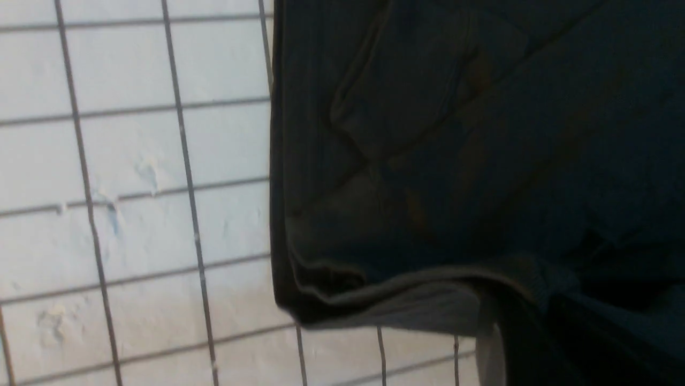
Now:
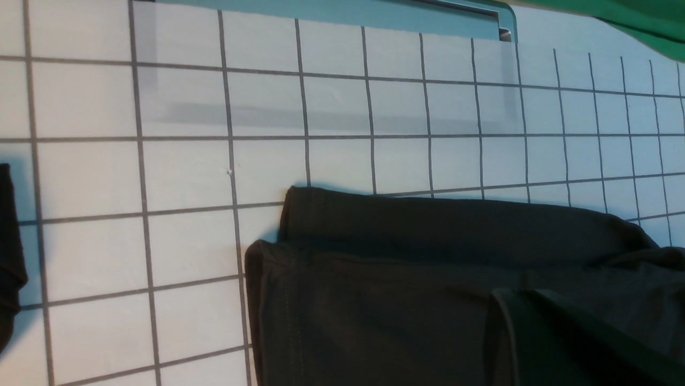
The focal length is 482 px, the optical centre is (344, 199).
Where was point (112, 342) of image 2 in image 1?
out of view
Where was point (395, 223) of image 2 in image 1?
out of view
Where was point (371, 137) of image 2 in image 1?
out of view
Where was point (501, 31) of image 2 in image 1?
out of view
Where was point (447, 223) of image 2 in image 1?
out of view
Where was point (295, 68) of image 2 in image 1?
out of view
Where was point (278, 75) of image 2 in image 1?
out of view
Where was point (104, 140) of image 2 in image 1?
out of view
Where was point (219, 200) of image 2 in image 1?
out of view
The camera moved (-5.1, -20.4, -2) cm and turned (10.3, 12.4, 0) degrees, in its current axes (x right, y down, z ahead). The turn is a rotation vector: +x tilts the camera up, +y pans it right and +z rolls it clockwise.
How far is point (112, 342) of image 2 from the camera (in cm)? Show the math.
Same point in image 1: out of view, so can't triangulate
Depth by eye ~ 23.7 cm
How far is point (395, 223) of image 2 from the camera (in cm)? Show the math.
Same point in image 1: out of view, so can't triangulate
Depth by eye ~ 31.4 cm
